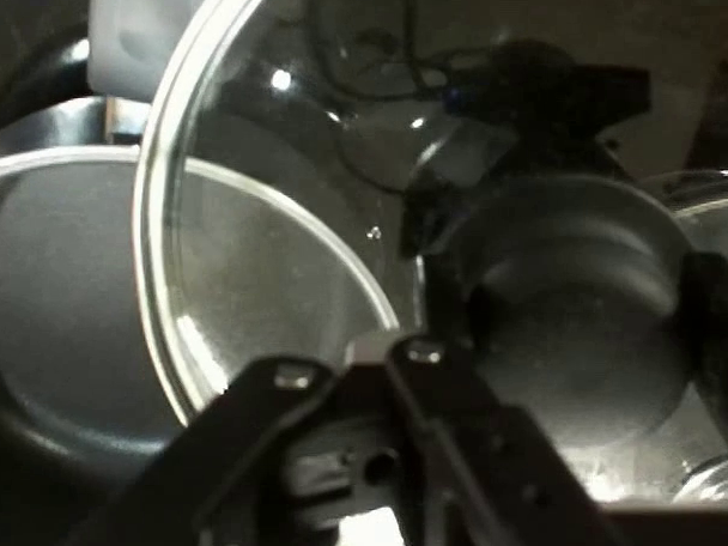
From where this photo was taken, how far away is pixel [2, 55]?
33.4 cm
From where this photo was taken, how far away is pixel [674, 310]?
15.5 cm
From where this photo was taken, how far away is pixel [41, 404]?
39.3 cm
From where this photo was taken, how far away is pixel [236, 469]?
10.1 cm
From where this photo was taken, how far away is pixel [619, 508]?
9.7 cm
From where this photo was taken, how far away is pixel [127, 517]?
9.5 cm
